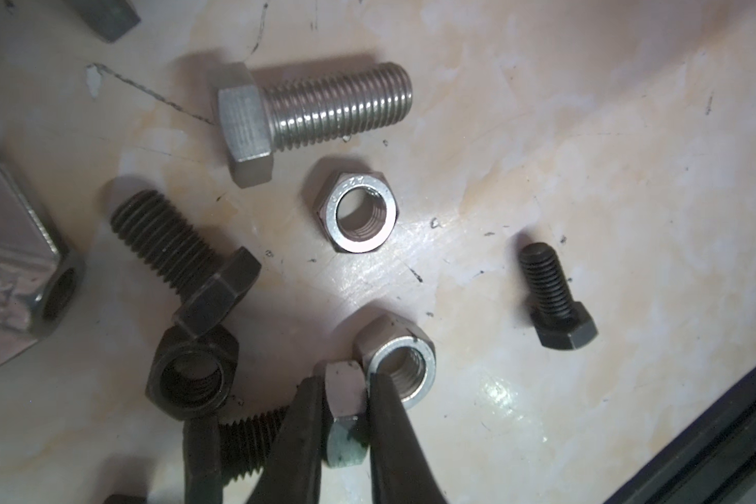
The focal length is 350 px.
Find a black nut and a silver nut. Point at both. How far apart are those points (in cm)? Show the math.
Black nut: pixel (194, 366), depth ≈ 9.5 cm
Silver nut: pixel (394, 347), depth ≈ 10.1 cm
Difference in the image plane ≈ 5.6 cm
Depth difference = 10.1 - 9.5 = 0.6 cm
Total distance = √(difference in the image plane² + depth difference²) = √(5.6² + 0.6²) = 5.6 cm
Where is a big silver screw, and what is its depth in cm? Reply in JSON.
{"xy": [301, 112], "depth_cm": 7.9}
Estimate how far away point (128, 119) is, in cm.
8.5
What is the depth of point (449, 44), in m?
0.105
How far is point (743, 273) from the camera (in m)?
0.161
